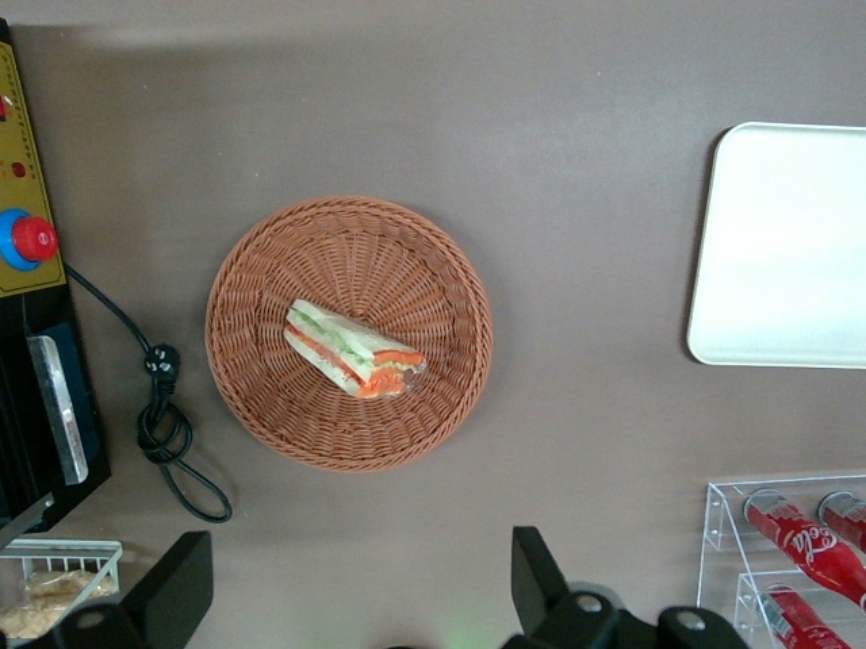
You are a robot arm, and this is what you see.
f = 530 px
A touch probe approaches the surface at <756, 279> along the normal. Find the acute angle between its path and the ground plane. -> 90 deg
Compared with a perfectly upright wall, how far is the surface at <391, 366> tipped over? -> 26 deg
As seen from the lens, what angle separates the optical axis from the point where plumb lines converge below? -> 13 deg
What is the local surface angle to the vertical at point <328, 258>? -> 87 deg
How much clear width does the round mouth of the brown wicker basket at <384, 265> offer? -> 27.2 centimeters
